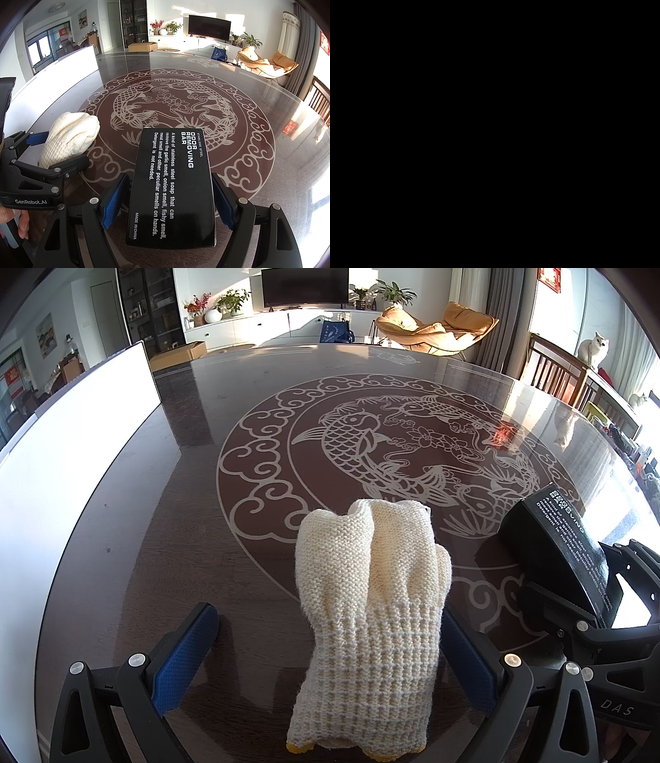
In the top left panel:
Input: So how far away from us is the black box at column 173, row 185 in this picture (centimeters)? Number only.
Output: 8.4
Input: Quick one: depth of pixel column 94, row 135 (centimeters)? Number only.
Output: 13.7
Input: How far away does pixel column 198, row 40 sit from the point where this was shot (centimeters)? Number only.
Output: 189.0
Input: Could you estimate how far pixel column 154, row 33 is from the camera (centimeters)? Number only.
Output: 212.6
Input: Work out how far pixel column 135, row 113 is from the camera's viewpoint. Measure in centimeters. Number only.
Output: 18.5
